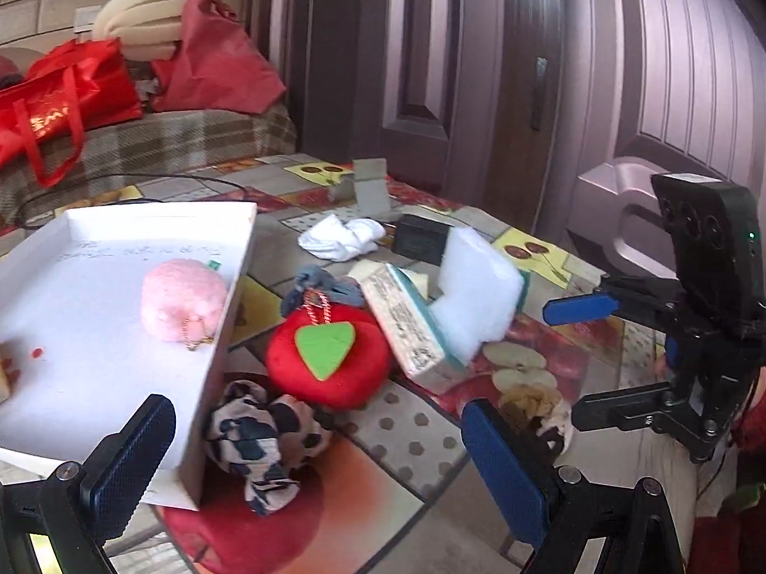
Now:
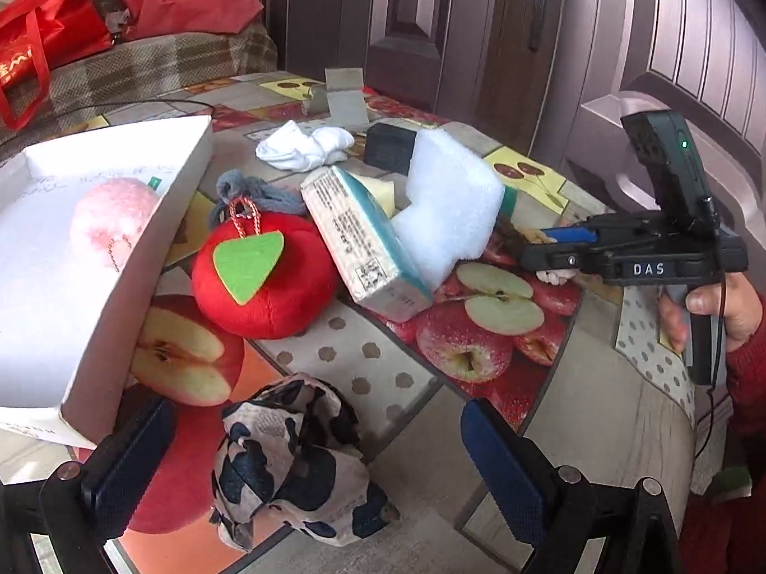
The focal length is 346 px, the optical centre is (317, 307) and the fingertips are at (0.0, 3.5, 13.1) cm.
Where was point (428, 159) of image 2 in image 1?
[460, 256]
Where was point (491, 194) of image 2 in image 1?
[513, 285]
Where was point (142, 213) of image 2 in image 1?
[216, 297]
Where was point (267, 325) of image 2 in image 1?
[339, 400]
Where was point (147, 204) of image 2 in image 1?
[219, 288]
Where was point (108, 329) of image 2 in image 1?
[204, 403]
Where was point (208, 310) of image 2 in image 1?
[289, 387]
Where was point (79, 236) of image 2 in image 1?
[152, 312]
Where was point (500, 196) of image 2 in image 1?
[520, 287]
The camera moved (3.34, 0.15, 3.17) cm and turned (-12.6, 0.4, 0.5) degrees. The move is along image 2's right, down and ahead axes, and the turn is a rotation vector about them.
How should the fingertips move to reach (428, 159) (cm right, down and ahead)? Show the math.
Same point in image 1: (460, 256)
Lens distortion: significant, but it mostly cancels in the depth
Corrected for the turn = (460, 256) rotated by (12.6, -0.4, -0.5) degrees = (465, 173)
Disparity in x = 465 - 428 = 37 px
Pixels from centre = 465 - 317 = 148 px
Depth = (focal length · move right - pixels from centre · move ahead) / disparity = (346 · 3.34 - 148 · 3.17) / 37 = (1155.64 - 469.16) / 37 = 686.48 / 37 = 18.6 cm
Right of the camera ≈ 6.6 cm
Down from the camera ≈ -8.9 cm
Offset = (right, down, depth) - fingertips = (6.6, -8.9, 18.6) - (0.0, 3.5, 13.1) = (6.6, -12.4, 5.5) cm
Between the fingers? no
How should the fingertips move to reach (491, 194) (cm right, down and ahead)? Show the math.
Same point in image 1: (513, 285)
Lens distortion: too large to triangulate
Depth by eye ≈ 15.2 cm
Right of the camera ≈ 8.8 cm
Down from the camera ≈ -5.7 cm
Offset = (right, down, depth) - fingertips = (8.8, -5.7, 15.2) - (0.0, 3.5, 13.1) = (8.8, -9.2, 2.1) cm
Between the fingers? no
